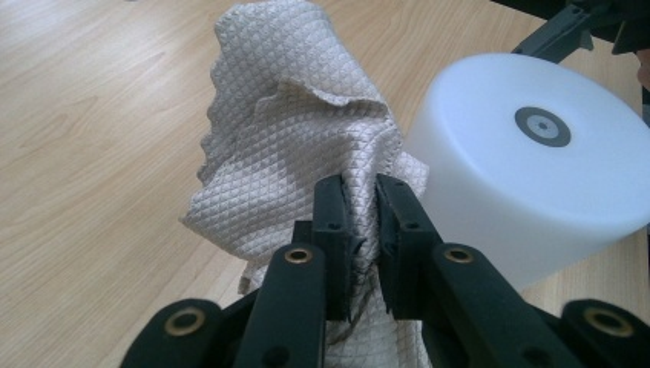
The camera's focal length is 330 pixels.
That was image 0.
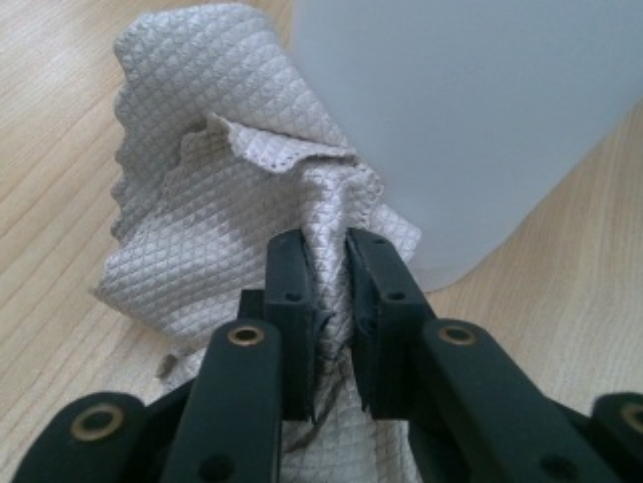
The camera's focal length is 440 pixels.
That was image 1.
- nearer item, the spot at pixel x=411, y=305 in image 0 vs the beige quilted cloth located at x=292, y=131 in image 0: The spot at pixel x=411, y=305 in image 0.
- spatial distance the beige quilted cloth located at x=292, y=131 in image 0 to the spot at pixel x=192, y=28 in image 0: 11.0 in.
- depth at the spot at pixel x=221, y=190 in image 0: 4.5 in.
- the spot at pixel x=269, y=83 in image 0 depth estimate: 4.1 in.
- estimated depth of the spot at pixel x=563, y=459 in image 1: 1.8 in.
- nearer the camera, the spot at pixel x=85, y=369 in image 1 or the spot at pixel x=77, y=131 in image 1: The spot at pixel x=85, y=369 in image 1.
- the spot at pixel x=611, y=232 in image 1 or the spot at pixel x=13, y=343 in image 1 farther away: The spot at pixel x=611, y=232 in image 1.
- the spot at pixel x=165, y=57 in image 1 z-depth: 3.5 in.
